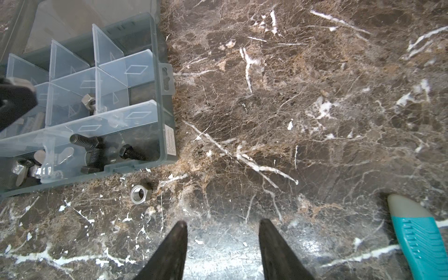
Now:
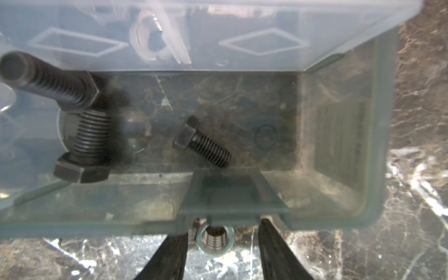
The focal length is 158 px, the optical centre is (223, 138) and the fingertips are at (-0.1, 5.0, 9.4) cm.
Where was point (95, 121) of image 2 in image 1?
[95, 152]
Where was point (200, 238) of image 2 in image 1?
[132, 194]
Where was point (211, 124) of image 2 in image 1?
[140, 147]
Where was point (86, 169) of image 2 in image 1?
[90, 168]
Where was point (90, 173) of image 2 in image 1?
[91, 170]
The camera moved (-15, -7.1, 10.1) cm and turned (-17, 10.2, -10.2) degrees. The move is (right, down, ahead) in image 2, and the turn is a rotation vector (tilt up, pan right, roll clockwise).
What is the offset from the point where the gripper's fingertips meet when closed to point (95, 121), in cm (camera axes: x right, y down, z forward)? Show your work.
Match in image 1: (95, 152)
Lens distortion: small
With the camera's turn undone = (95, 152) rotated by (17, -10.2, 10.2) degrees = (36, 71)
Parallax in x = 36 − 95 = -59 px
Pixels from centre = 36 − 223 = -187 px
Depth = (focal length × move right − pixels from centre × move ahead) ÷ parallax = (158 × (-15) − (-187) × 10.1) ÷ (-59) = (-2370 − (-1888.7)) ÷ (-59) = -481.3 ÷ (-59) = 8.2 cm
Right of the camera = (x − centre x) × depth ÷ focal length = (95 − 223) × 8.2 ÷ 158 = -6.6 cm
Down from the camera = (y − centre y) × depth ÷ focal length = (121 − 138) × 8.2 ÷ 158 = -0.9 cm
From the fingertips = (right, down, depth) − fingertips = (-6.6, -0.9, 8.2) − (-0.1, 5.0, 9.4) = (-6.5, -5.9, -1.2) cm
Between the fingers? no
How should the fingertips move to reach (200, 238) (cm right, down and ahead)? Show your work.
Match in image 1: (132, 194)
Lens distortion: small
With the camera's turn undone = (132, 194) rotated by (17, -10.2, 10.2) degrees = (90, 128)
Parallax in x = 90 − 200 = -110 px
Pixels from centre = 90 − 223 = -133 px
Depth = (focal length × move right − pixels from centre × move ahead) ÷ parallax = (158 × (-15) − (-133) × 10.1) ÷ (-110) = (-2370 − (-1343.3)) ÷ (-110) = -1026.7 ÷ (-110) = 9.3 cm
Right of the camera ≈ -1.4 cm
Down from the camera ≈ 5.5 cm
From the fingertips = (right, down, depth) − fingertips = (-1.4, 5.5, 9.3) − (-0.1, 5.0, 9.4) = (-1.3, 0.5, -0.1) cm
Between the fingers? yes
